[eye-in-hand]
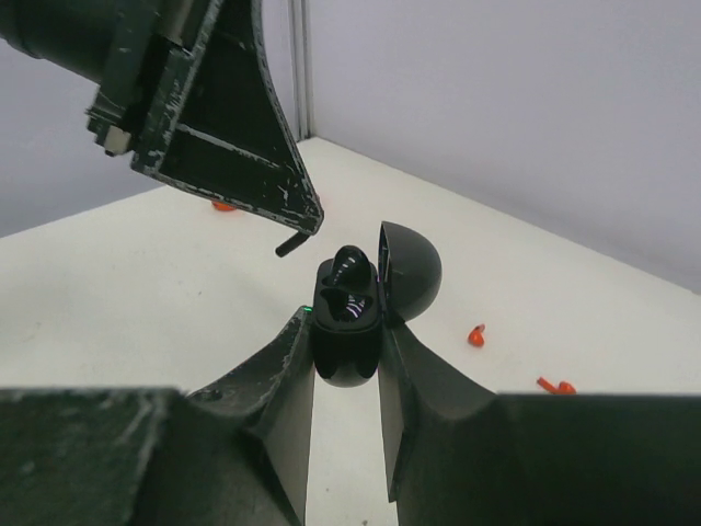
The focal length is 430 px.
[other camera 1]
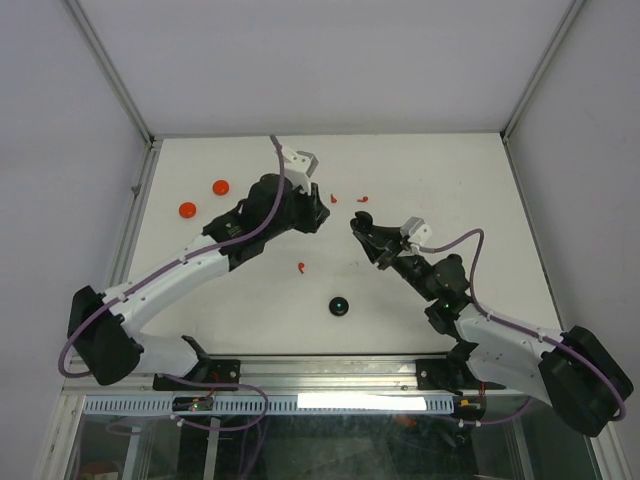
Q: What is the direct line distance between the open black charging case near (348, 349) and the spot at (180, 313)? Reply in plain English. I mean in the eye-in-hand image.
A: Around 391 millimetres.
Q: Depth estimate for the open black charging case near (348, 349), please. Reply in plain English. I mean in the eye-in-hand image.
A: Roughly 118 millimetres from the viewpoint.
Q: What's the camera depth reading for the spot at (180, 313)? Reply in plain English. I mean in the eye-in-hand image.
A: The spot at (180, 313) sits about 461 millimetres away.
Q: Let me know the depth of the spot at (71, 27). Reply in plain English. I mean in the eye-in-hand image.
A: I'd estimate 152 millimetres.
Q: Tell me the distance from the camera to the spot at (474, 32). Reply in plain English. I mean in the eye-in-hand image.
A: 596 millimetres, roughly.
